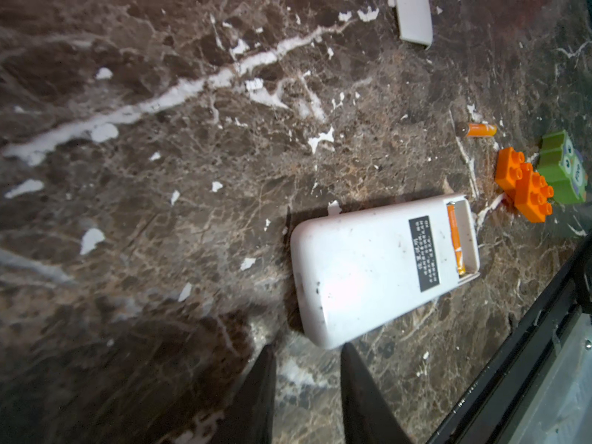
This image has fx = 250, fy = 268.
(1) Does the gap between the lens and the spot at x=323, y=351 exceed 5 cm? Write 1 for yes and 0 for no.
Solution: 1
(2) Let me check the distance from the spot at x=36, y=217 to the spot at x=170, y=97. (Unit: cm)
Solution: 5.9 cm.
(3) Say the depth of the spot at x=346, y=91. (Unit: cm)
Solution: 14.4 cm.
